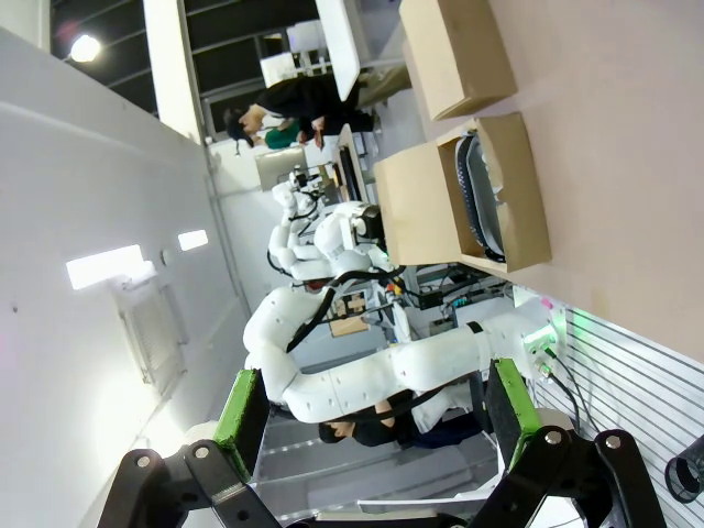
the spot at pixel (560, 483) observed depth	8.8 cm
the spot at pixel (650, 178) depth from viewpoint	34.0 cm
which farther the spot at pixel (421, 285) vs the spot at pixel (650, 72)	the spot at pixel (421, 285)
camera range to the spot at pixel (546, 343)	84.3 cm
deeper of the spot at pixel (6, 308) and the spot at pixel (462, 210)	the spot at pixel (6, 308)
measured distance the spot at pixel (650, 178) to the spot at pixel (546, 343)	58.2 cm
